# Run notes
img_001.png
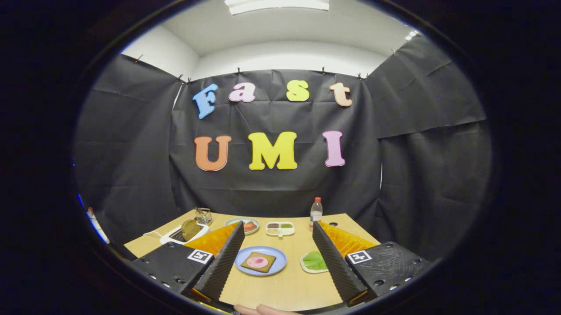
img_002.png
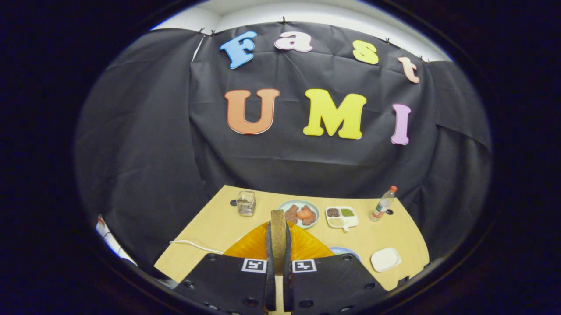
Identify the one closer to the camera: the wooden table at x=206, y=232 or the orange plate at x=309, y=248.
orange plate
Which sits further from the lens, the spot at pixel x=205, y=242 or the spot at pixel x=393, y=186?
spot at pixel x=393, y=186
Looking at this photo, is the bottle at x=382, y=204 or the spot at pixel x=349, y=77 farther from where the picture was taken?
spot at pixel x=349, y=77
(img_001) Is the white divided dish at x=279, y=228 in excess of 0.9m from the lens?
no
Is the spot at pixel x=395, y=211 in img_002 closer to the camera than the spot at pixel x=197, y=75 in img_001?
yes
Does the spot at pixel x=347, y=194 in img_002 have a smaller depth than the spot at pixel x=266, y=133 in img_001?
yes
